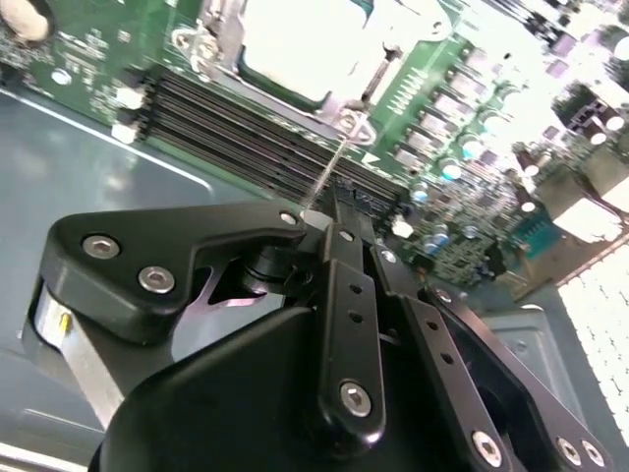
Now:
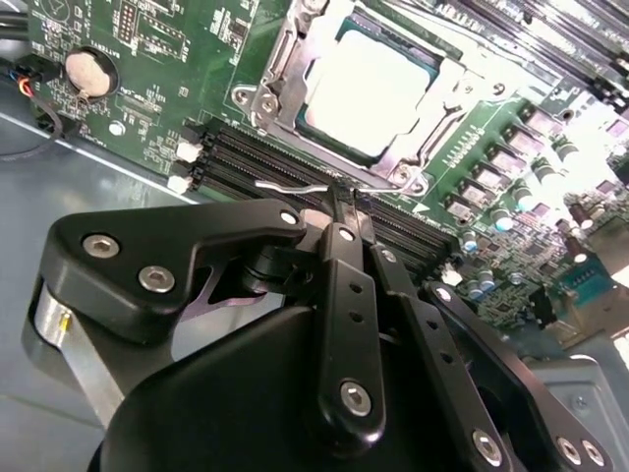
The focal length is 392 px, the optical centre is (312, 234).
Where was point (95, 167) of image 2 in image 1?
[42, 119]
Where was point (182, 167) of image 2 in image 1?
[125, 114]
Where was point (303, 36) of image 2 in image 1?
out of view
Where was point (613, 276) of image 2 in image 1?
[556, 222]
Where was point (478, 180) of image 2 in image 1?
[423, 126]
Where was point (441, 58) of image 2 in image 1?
out of view
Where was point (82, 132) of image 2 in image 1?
[26, 81]
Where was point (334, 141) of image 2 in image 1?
[276, 85]
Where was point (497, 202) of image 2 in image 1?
[446, 150]
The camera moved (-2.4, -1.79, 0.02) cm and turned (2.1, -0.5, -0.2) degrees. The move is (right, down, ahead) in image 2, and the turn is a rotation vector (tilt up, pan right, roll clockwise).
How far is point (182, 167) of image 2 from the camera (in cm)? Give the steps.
Same point in image 1: (125, 114)
Lens distortion: small
Corrected for the turn = (125, 114) rotated by (-2.1, 0.5, 0.2) degrees = (131, 129)
Disparity in x = 131 - 182 = -51 px
Pixels from centre = 131 - 312 = -181 px
Depth = (focal length × move right - pixels from centre × move ahead) / disparity = (392 × (-2.4) - (-181) × 0.02) / (-51) = (-940.8 - (-3.62)) / (-51) = -937.18 / (-51) = 18.4 cm
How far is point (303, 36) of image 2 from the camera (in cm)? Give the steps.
Same point in image 1: out of view, so can't triangulate
Estimated depth ≈ 15.1 cm
